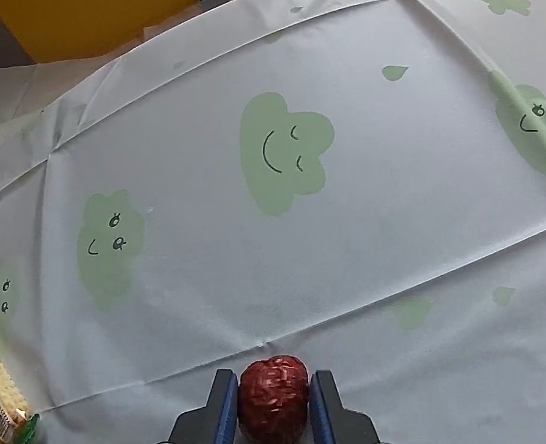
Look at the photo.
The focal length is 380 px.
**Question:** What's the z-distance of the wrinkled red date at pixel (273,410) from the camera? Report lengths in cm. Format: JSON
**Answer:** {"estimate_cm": 10.2}

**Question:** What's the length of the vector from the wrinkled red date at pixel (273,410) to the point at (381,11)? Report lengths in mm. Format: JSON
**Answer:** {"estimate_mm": 218}

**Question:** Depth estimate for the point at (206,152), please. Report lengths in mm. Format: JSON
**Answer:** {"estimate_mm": 184}

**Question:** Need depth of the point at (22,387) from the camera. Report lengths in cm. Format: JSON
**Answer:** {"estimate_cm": 15.7}

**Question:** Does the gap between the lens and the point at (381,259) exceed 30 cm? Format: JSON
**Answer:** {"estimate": false}

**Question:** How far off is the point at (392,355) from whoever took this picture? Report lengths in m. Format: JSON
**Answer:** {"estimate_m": 0.118}

